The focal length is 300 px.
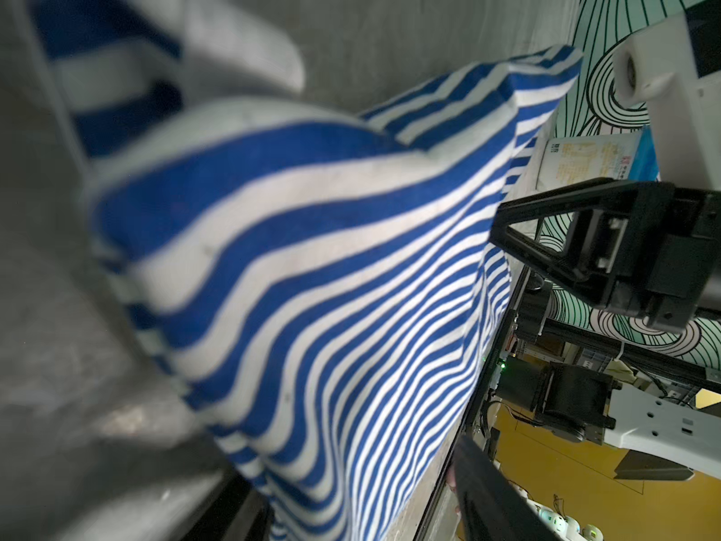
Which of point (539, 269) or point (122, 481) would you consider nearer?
point (122, 481)

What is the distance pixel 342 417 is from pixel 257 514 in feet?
0.097

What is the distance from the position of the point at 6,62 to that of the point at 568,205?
207 millimetres

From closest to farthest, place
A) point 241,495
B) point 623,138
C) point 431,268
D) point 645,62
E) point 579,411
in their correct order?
point 241,495 < point 431,268 < point 645,62 < point 623,138 < point 579,411

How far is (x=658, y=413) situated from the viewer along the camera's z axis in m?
0.331

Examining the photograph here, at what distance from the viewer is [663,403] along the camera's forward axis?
1.105 feet

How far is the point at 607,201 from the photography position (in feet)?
0.510

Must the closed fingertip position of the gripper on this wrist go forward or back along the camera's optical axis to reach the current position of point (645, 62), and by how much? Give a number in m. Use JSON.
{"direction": "forward", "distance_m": 0.060}

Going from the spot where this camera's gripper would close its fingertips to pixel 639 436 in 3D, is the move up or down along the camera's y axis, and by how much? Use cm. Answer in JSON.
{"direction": "down", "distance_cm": 11.8}

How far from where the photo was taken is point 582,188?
167mm

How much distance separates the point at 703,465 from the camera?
0.966 ft

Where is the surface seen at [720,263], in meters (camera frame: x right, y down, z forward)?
(0.161, -0.003, 0.131)

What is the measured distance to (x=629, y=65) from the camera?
6.43 inches

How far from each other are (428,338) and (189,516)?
0.083m

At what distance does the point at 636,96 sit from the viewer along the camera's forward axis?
164 mm

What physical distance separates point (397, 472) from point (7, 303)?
0.365ft

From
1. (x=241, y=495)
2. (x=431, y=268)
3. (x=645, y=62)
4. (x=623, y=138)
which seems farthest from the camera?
(x=623, y=138)

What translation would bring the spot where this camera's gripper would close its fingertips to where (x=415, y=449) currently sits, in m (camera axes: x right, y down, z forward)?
(0.020, 0.014, 0.025)

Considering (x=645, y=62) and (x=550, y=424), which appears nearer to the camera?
(x=645, y=62)

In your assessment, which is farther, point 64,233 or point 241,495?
point 241,495

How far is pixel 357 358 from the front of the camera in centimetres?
8.0

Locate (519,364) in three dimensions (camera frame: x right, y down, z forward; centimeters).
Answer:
(22.9, 12.6, 42.8)

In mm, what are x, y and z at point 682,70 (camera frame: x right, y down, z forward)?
(158, -92, 146)

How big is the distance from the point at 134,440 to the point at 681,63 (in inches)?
10.00

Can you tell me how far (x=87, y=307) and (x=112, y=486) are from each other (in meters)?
0.036

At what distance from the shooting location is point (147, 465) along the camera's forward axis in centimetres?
6.6

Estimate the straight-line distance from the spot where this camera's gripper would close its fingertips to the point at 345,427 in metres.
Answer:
0.017
